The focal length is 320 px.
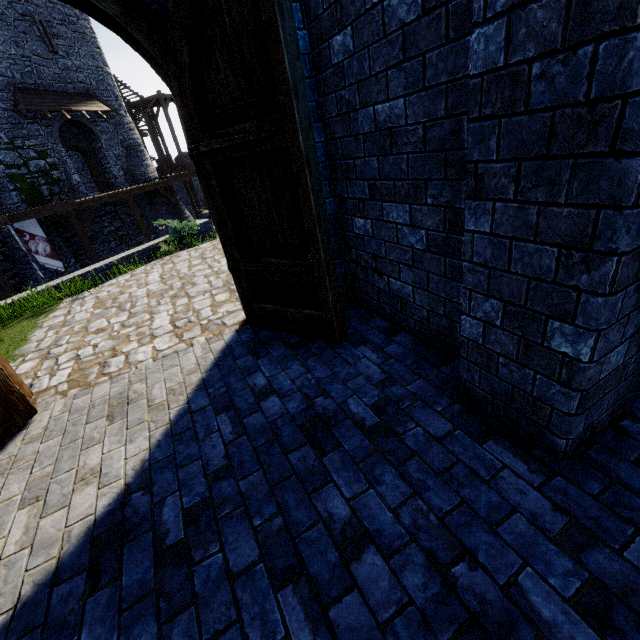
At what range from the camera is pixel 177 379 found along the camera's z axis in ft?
11.3

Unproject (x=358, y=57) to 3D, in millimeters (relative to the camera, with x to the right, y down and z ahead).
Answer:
(305, -2083, 2539)

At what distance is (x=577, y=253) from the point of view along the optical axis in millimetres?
1434

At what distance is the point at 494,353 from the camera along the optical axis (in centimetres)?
207

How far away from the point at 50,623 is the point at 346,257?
372 centimetres

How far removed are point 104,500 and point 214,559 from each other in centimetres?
106

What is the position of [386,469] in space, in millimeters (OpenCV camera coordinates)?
(438, 985, 2109)

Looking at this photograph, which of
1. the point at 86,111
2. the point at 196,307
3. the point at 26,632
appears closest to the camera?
the point at 26,632

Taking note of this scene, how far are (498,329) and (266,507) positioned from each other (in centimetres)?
183

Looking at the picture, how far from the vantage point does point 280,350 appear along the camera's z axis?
3574mm

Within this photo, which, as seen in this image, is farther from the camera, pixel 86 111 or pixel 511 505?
pixel 86 111

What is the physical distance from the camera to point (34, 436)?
10.0ft

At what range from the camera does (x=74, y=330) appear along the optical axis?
5.26 metres

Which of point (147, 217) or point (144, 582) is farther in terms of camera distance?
point (147, 217)

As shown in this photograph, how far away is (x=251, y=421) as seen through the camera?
2.71 metres

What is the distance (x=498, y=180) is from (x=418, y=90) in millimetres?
1046

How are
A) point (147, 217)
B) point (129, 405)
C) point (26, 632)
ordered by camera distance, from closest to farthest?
point (26, 632) → point (129, 405) → point (147, 217)

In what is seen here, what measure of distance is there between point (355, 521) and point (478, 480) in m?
0.78

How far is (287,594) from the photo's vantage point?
1.62 m

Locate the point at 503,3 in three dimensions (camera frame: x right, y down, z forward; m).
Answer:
(0.76, -1.31, 1.33)

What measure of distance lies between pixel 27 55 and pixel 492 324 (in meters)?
26.9

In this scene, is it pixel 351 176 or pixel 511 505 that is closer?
pixel 511 505

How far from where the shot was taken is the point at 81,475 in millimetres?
2539
